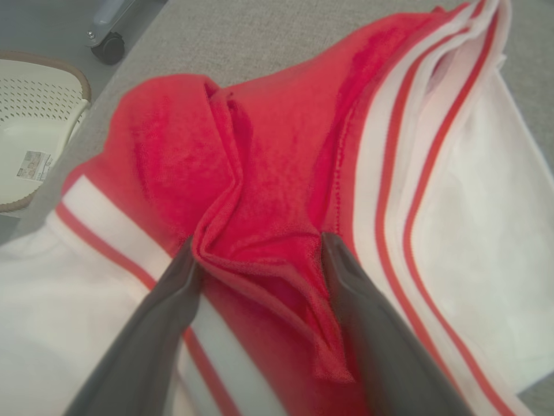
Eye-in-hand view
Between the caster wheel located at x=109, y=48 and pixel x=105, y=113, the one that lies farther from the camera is the caster wheel located at x=109, y=48.
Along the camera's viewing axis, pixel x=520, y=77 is 7 in out.
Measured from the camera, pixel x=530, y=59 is 7 in away.
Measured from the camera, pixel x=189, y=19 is 7 in away.
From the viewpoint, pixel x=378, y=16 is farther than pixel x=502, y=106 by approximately 1 in.
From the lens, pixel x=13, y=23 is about 26 in away.
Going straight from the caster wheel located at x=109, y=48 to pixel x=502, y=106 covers 26 in.
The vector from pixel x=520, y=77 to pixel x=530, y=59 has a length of 1 in.
